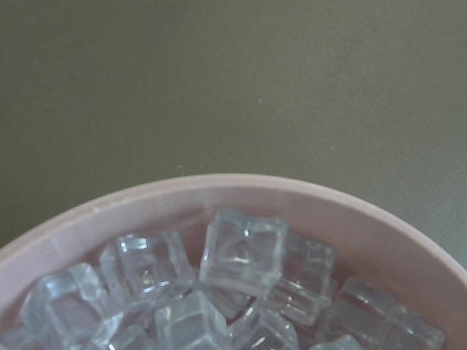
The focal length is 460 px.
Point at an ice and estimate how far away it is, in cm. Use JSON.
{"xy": [242, 260], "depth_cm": 15.2}
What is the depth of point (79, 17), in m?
0.220
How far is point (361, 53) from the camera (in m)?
0.252
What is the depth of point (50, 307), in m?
0.145
